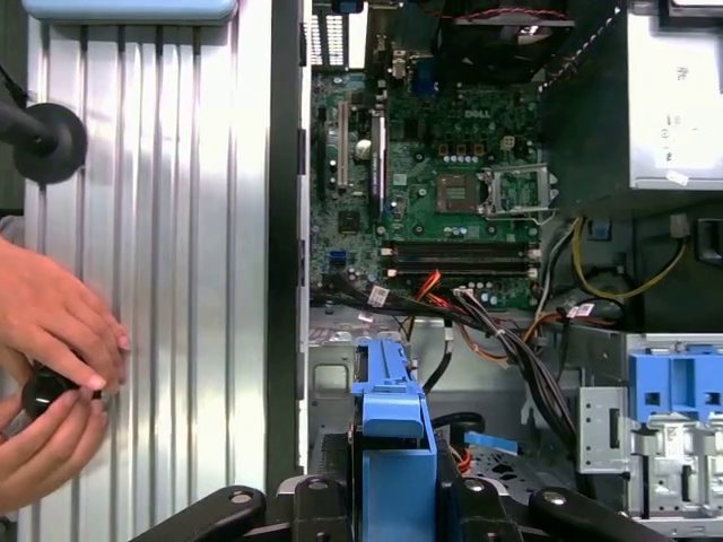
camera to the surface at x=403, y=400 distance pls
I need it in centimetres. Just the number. 13.5
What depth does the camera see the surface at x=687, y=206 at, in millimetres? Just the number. 381
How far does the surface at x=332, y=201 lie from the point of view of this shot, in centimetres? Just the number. 45.6
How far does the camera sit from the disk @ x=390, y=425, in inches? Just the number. 5.0
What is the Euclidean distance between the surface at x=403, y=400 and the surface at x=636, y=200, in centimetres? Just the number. 33.3
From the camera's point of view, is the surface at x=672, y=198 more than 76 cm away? no
